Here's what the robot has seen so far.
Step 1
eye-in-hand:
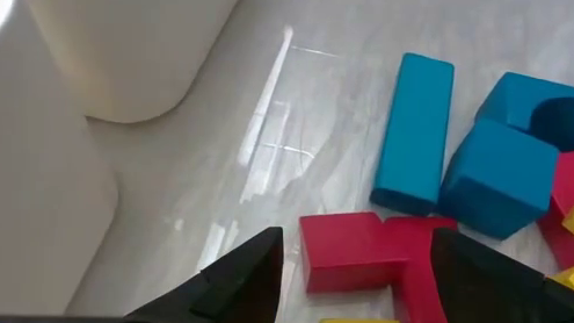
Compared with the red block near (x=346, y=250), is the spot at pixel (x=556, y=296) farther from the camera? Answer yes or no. no
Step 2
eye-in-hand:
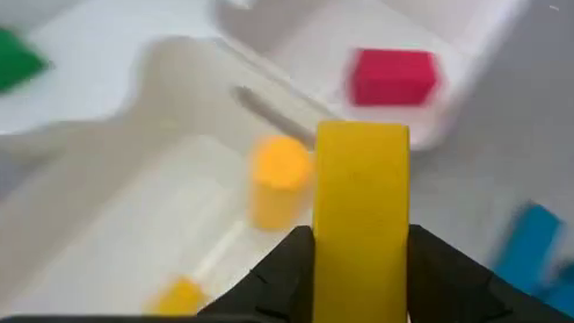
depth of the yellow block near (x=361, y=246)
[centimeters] ~9.2 cm
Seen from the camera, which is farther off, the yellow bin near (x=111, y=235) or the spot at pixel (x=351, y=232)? the yellow bin near (x=111, y=235)
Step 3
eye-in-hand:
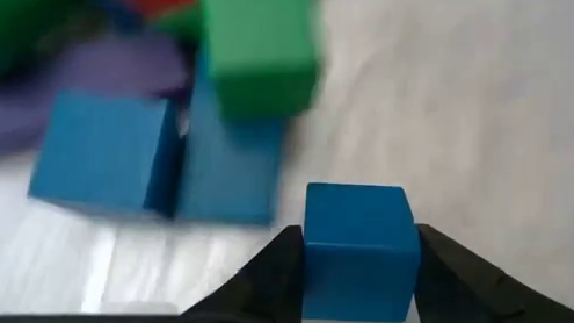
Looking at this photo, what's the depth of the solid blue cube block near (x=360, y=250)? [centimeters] ~8.9 cm
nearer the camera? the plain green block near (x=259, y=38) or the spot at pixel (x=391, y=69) the plain green block near (x=259, y=38)
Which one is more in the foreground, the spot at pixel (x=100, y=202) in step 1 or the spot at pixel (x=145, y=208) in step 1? the spot at pixel (x=100, y=202) in step 1
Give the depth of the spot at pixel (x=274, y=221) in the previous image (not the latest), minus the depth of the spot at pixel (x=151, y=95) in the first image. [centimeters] 6.5 cm
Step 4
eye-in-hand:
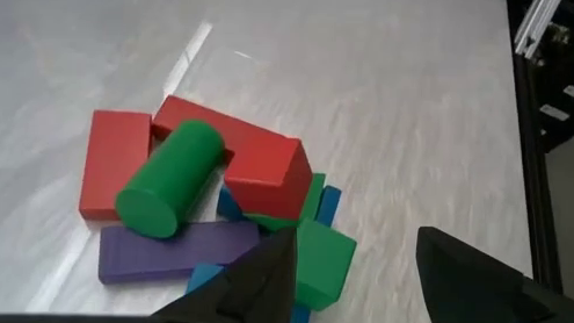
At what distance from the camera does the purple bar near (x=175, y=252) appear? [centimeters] ~18.1 cm
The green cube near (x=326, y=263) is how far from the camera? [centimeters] ~16.7 cm
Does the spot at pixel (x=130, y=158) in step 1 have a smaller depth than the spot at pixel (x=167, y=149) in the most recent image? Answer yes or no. yes
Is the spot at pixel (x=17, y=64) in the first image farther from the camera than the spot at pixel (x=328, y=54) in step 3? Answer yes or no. no
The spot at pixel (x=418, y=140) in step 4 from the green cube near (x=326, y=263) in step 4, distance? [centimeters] ~15.7 cm
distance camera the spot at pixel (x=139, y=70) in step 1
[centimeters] ~13.7 cm
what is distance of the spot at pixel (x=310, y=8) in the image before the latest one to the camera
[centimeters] ~10.2 cm
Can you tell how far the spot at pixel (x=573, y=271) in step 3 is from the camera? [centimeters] ~12.9 cm
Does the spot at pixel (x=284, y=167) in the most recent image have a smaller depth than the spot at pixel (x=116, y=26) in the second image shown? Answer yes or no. yes
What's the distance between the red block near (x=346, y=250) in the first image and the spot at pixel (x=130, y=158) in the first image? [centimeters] ~9.8 cm
